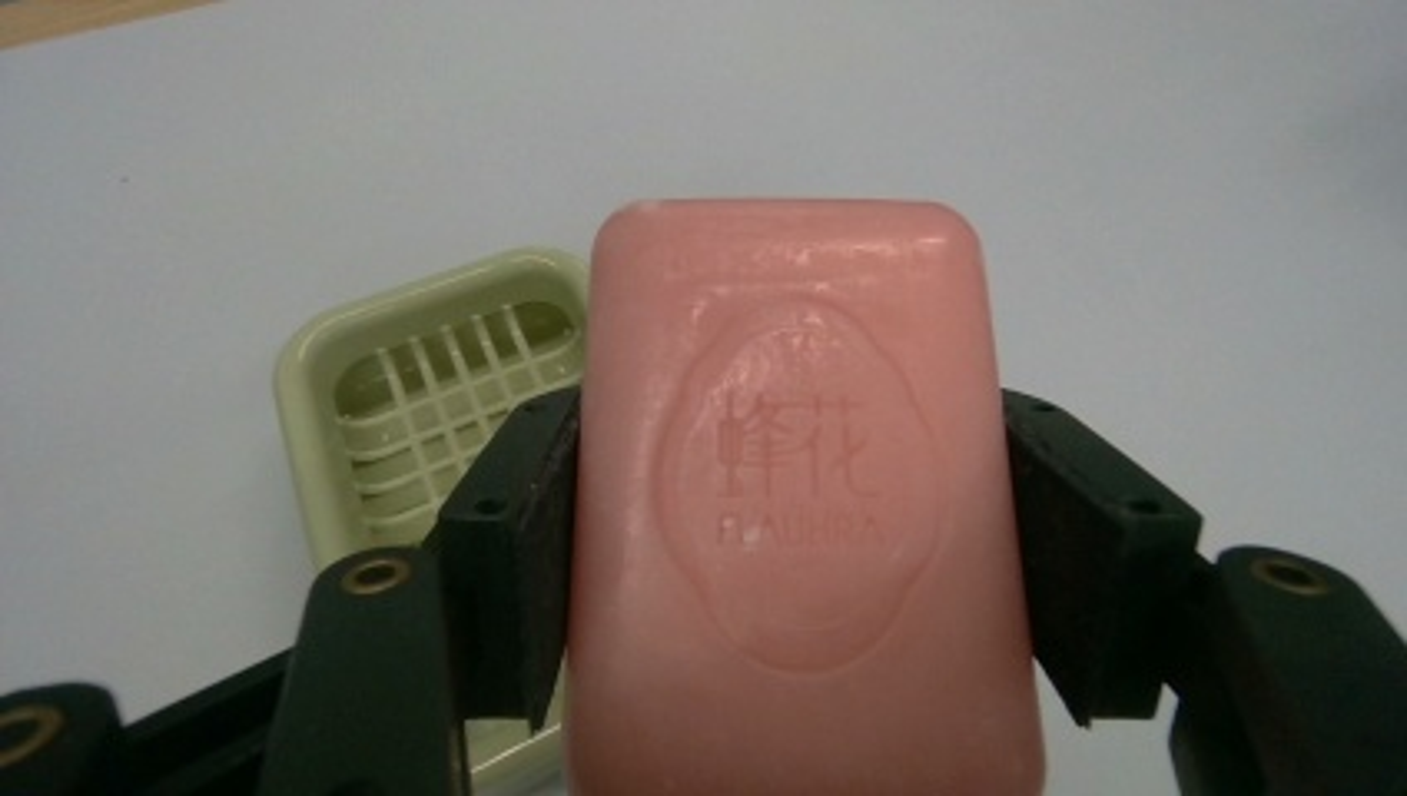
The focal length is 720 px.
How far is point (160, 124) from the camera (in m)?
0.260
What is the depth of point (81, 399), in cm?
20.5
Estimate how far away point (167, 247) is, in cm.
23.3
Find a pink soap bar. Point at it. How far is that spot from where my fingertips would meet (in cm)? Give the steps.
Where the fingertips would meet: pixel (765, 446), depth ≈ 11.4 cm
Pink soap bar: pixel (798, 645), depth ≈ 6.8 cm
Ahead = object depth - fingertip depth = 6.8 - 11.4 = -4.6 cm
Right of the fingertips ≈ -0.1 cm
Down from the fingertips ≈ 1.6 cm
Straight-line distance = √(ahead² + right² + down²) = √((-4.6)² + (-0.1)² + 1.6²) = 4.9 cm
